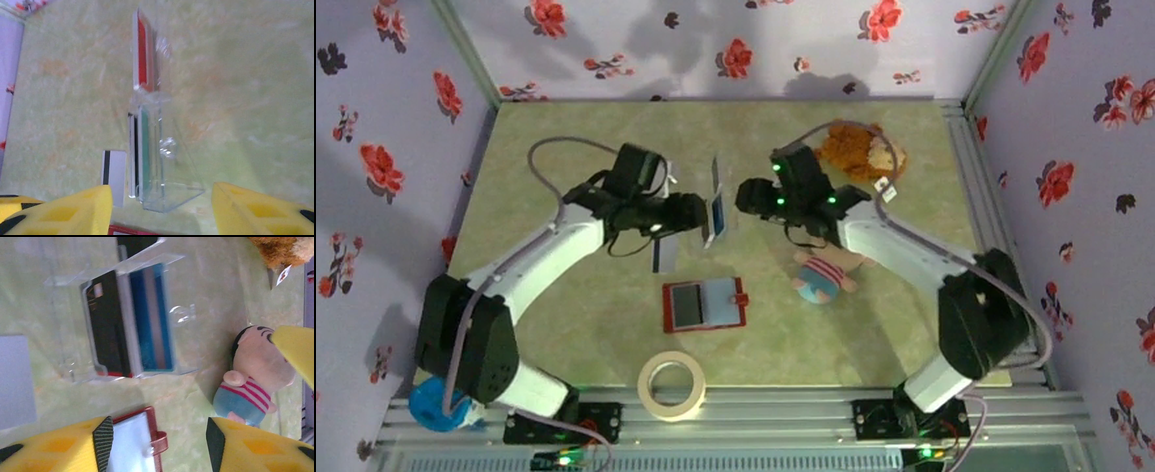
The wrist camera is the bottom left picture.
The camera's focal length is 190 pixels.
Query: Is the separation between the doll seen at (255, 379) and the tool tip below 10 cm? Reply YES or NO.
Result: NO
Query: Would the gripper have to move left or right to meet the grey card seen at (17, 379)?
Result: Left
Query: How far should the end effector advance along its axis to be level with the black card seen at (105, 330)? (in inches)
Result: About 3.6 in
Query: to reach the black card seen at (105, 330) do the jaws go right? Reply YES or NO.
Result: NO
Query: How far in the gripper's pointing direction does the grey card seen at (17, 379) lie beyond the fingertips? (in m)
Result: About 0.075 m
